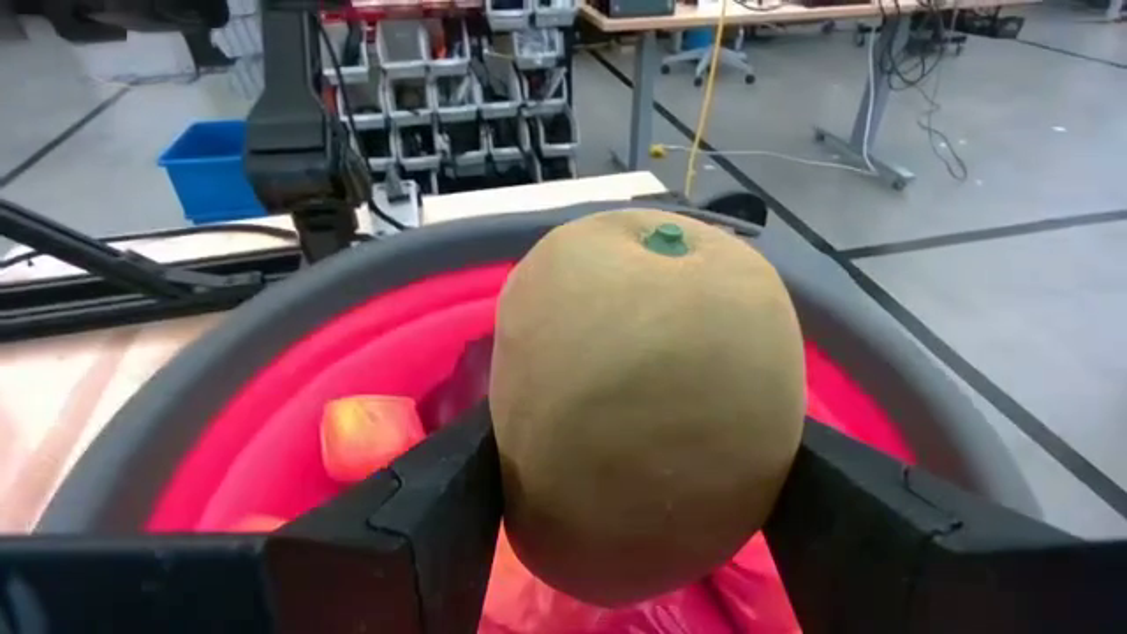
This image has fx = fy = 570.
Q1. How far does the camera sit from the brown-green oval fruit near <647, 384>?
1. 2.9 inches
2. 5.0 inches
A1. 1.

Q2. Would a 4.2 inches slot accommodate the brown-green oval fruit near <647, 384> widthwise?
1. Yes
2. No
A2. 1.

